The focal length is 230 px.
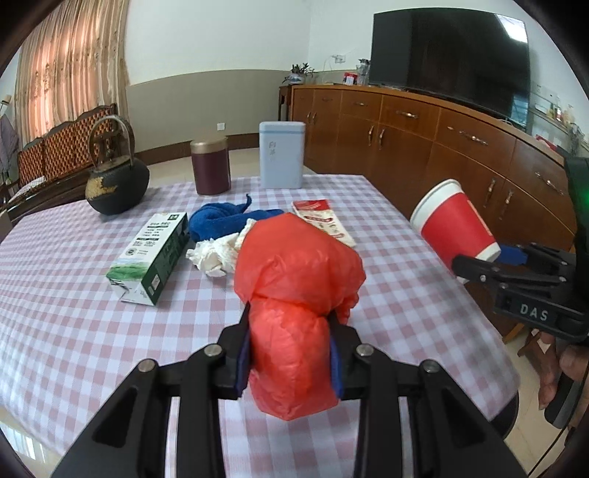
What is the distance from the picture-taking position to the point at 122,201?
0.323m

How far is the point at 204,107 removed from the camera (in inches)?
75.84

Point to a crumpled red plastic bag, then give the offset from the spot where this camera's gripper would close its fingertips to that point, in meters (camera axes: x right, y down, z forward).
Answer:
[298, 294], offset (0.005, -0.016, -0.035)

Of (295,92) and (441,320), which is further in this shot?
(295,92)

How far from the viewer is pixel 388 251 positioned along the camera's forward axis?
275 mm

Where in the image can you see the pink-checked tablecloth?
[74, 302]

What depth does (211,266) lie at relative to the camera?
0.215 m

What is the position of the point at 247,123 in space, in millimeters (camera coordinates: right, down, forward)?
(-459, -1437, 2226)

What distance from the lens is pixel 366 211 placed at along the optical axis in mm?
358

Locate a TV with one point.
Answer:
(449,59)

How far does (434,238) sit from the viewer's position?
0.170m

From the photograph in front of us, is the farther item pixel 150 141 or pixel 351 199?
pixel 150 141

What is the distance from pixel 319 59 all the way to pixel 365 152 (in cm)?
158.5

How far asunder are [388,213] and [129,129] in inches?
18.67

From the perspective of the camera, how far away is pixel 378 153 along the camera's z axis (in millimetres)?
1111

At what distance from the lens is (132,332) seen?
166 millimetres

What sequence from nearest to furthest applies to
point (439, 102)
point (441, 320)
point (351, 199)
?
point (441, 320)
point (351, 199)
point (439, 102)

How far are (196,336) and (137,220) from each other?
0.871 feet

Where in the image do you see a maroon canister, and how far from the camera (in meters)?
[211, 166], 0.355 meters

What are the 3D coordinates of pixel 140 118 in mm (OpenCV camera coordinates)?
(-1556, -1394, 1684)

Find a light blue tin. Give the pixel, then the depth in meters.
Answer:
(282, 154), 0.372 meters

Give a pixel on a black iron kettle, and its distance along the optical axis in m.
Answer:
(116, 184), 0.296 m

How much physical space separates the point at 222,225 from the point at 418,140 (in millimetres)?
1038
